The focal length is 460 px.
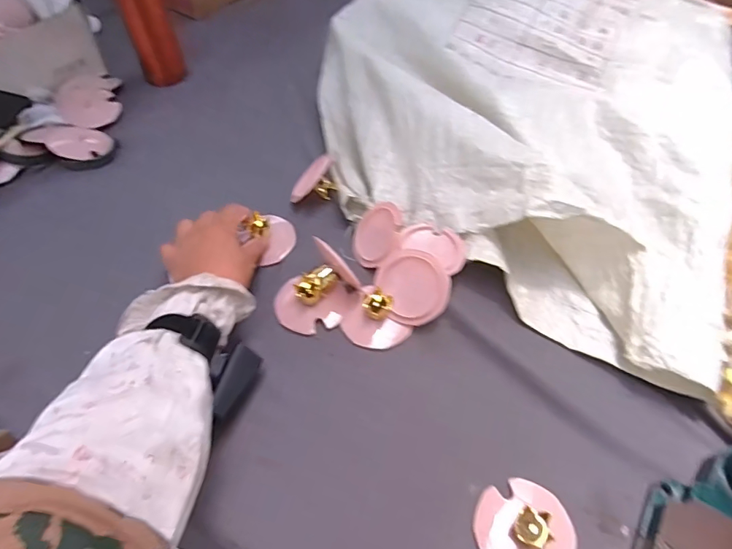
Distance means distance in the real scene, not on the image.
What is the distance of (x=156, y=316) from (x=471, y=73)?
0.508 m

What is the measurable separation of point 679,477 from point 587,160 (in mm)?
362

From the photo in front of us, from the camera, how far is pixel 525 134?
0.583m

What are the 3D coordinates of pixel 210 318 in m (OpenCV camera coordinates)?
(-0.129, 0.037, 0.387)

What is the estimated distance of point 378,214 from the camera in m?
0.532

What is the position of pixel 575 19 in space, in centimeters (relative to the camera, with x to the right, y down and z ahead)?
(31.3, -38.1, 69.5)

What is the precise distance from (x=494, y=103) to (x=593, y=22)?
251mm

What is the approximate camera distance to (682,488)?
15.09 inches

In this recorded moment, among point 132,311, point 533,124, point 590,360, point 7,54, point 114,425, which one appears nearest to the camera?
point 114,425

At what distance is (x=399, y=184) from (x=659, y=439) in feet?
1.210

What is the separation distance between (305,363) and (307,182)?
229mm

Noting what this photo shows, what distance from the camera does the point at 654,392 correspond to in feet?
1.415

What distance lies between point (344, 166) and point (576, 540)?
1.495 feet

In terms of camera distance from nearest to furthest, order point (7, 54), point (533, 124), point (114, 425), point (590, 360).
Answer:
point (114, 425) < point (590, 360) < point (533, 124) < point (7, 54)

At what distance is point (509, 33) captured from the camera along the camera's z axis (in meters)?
0.690

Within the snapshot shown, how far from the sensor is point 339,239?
1.813 ft

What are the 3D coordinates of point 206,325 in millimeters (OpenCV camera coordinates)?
(-130, 42, 378)

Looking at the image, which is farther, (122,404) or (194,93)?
(194,93)

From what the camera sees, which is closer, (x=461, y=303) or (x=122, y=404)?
(x=122, y=404)

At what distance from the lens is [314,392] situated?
0.452 meters

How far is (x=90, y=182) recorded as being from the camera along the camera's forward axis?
2.000ft

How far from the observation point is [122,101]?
0.694 metres

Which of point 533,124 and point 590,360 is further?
point 533,124
